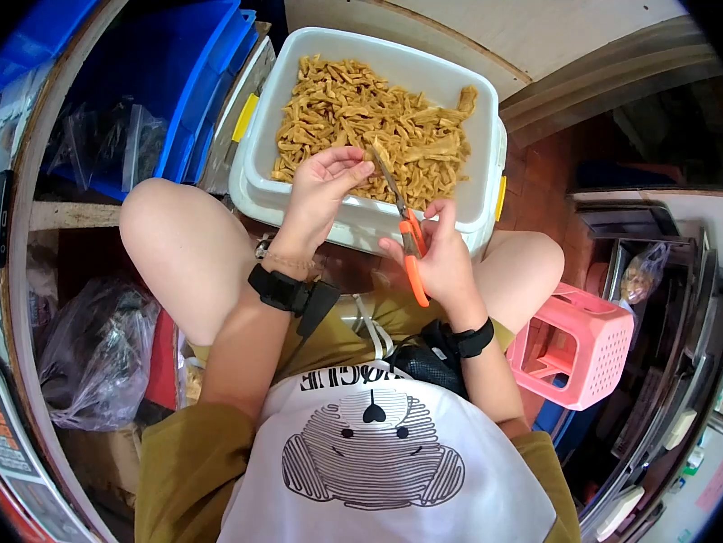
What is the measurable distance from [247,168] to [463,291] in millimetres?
332

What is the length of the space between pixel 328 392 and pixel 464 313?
0.597 feet

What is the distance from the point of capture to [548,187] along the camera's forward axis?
3.023ft

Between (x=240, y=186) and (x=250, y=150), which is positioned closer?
(x=250, y=150)

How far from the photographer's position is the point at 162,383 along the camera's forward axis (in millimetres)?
506

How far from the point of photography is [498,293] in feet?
1.280

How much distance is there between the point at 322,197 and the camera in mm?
272

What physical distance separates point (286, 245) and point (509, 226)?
0.913m

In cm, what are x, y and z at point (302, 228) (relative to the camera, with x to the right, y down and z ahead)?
(-5.9, -4.3, 27.2)

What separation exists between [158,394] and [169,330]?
198 millimetres

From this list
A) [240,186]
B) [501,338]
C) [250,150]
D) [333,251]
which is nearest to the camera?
[250,150]

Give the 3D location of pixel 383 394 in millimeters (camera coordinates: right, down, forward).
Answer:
(24, 133, 280)

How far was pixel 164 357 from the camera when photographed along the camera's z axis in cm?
49.9

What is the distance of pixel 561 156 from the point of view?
89.5cm

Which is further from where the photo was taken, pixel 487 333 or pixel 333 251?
pixel 333 251

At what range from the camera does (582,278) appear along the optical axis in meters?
1.016

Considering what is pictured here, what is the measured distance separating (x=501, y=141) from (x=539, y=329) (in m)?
0.841

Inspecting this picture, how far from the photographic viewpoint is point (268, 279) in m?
0.273

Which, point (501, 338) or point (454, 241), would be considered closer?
point (454, 241)

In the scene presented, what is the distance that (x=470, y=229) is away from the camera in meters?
0.414

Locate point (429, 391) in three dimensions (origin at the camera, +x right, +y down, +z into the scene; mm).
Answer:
(75, 130, 276)

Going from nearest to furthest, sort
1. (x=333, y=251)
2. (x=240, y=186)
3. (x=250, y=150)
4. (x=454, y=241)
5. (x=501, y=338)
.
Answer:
(x=454, y=241), (x=250, y=150), (x=501, y=338), (x=240, y=186), (x=333, y=251)

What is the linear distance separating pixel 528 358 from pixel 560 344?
6.44 inches
